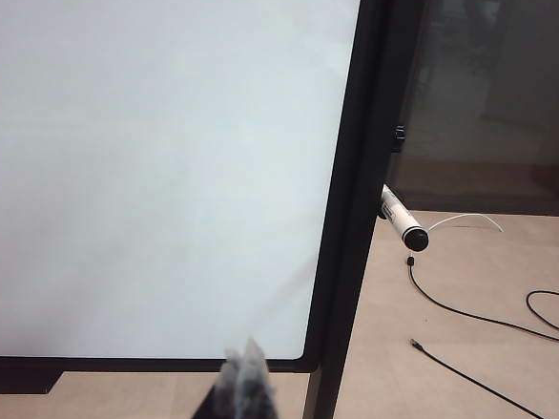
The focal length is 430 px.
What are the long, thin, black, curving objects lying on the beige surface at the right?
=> They are black cables.
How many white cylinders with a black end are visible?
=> There is one white cylinder with a black end visible.
whats closer to the camera the spot at (173,213) or the spot at (537,228)
=> The spot at (173,213) is the nearer one.
how far away is the spot near (403,223) from the camera in this shot
=> Depth: 28.2 centimetres.
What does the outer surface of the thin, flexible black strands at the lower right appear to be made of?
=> Plastic or rubber
please estimate depth for the spot at (70,281)
=> Close to 34.6 centimetres.
